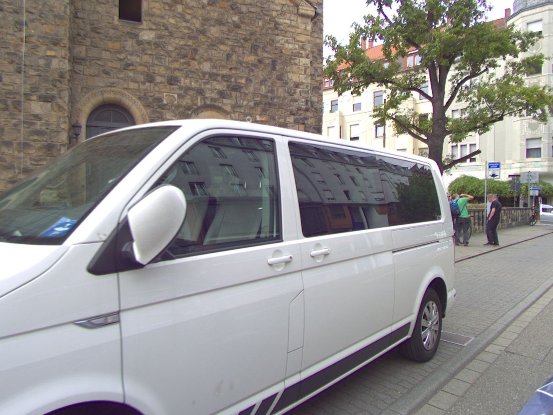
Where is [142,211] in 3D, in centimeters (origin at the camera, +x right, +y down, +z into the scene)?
(-114, 3, 320)

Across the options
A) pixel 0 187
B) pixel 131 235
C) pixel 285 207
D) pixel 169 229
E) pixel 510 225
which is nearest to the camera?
pixel 285 207

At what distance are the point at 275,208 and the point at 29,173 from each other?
1.79m

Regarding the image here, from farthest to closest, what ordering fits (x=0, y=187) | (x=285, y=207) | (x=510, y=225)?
(x=510, y=225)
(x=0, y=187)
(x=285, y=207)

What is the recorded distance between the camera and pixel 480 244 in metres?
13.3

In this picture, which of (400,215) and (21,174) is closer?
(21,174)

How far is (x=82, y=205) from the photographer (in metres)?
1.48

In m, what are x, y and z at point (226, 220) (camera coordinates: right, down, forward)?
(-0.34, 0.08, 2.58)

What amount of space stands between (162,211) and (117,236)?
428 millimetres

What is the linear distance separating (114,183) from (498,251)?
13.0 m

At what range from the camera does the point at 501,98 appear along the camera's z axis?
24.9m

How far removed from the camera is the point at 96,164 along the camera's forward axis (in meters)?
1.66

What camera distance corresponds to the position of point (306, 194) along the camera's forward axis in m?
2.35

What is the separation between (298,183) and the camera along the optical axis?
241 cm

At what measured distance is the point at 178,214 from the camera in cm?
306

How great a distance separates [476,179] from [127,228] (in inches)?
1689

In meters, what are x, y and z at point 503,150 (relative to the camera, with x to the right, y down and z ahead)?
(21.72, -5.27, 39.73)

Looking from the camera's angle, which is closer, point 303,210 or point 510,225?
point 303,210

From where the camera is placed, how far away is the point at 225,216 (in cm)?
256

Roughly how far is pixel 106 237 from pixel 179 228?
657mm

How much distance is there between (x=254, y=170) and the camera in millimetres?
2289

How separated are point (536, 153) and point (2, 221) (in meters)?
44.0

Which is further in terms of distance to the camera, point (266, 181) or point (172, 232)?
point (172, 232)
